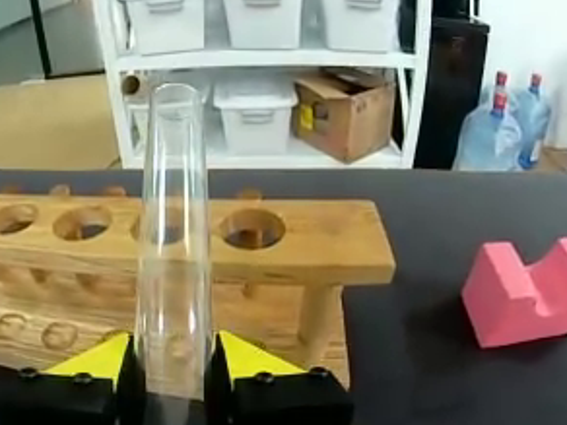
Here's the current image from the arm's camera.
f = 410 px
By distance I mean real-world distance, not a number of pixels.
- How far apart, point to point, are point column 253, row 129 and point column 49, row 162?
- 109.0 centimeters
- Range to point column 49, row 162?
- 178.8 centimeters
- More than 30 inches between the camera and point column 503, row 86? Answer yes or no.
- Yes
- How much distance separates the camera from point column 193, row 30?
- 125.0 centimeters
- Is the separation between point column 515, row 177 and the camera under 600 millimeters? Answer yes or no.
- Yes
